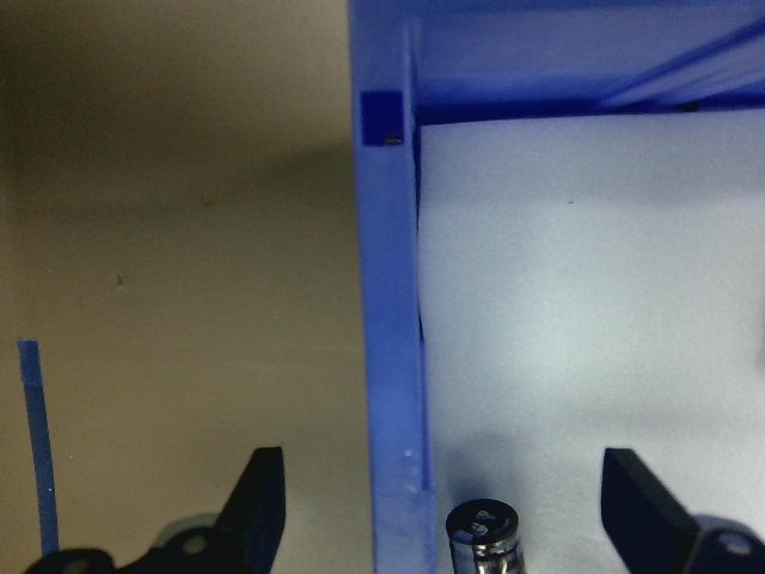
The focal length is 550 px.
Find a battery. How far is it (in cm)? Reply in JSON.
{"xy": [485, 531], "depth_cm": 22.2}
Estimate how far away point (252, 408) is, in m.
0.264
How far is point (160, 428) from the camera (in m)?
0.267
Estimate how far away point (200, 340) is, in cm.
25.9
